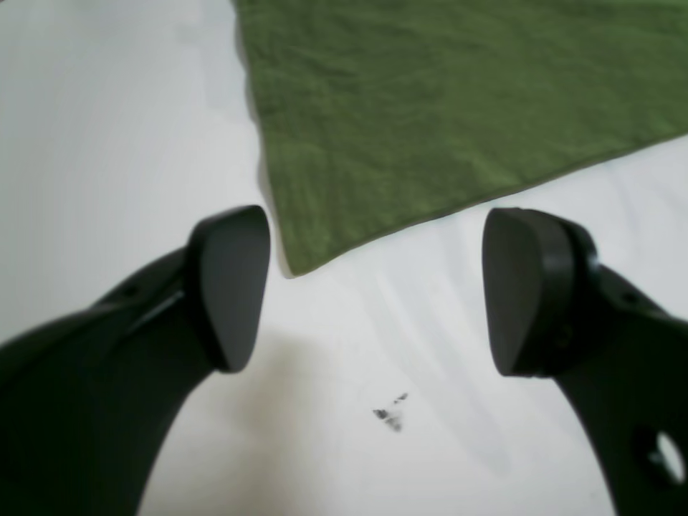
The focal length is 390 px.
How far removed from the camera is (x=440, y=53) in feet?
0.80

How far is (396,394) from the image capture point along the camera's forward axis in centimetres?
18.5

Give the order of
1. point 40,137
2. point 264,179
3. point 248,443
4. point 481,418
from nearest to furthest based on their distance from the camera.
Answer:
point 481,418
point 248,443
point 264,179
point 40,137

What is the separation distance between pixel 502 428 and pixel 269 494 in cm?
11.7

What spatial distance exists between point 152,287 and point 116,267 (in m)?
0.23

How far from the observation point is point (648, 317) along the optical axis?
6.0 centimetres

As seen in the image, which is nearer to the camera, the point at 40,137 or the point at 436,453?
the point at 436,453

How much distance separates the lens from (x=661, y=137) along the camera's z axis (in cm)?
18.3

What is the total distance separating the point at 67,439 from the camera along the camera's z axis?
6.1 centimetres

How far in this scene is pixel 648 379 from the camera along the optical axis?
6.0 cm

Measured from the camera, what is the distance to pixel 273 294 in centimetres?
22.8

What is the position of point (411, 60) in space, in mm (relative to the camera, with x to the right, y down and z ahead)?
(44, -128, 250)

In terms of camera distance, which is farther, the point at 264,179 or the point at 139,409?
the point at 264,179

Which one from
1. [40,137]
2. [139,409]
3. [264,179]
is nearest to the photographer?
[139,409]

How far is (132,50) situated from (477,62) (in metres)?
0.30

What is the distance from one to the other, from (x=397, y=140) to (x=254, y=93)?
0.12 m

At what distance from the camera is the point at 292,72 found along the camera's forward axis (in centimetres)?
27.7

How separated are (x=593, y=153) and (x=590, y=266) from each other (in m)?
0.16

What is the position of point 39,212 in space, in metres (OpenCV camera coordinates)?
(-0.238, -0.036, 0.329)

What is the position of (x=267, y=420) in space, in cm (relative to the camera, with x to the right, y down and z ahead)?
(-3.9, 8.4, 20.6)

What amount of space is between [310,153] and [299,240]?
0.06 metres

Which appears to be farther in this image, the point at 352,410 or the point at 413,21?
the point at 413,21

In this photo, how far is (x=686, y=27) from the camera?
196 millimetres
